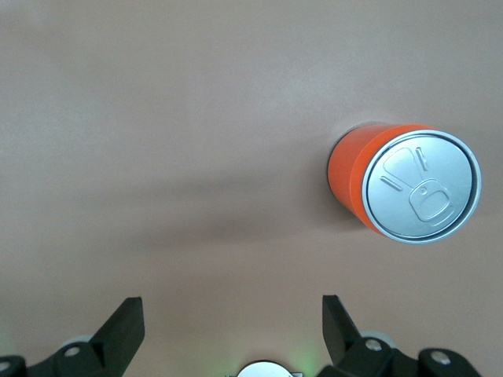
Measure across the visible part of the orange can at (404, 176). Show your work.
Actual span ≈ 16.9 cm
Opposite edges: (404, 124), (404, 241)
Span in the image = 241 - 124 = 117 px
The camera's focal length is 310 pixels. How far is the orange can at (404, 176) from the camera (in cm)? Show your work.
Distance = focal length · actual span / span in the image = 310 · 16.9 / 117 = 44.8 cm
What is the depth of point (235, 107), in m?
0.607
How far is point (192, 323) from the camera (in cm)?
70.8
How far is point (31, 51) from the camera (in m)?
0.600
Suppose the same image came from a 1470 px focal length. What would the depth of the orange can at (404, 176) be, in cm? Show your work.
Distance = focal length · actual span / span in the image = 1470 · 16.9 / 117 = 212.3 cm
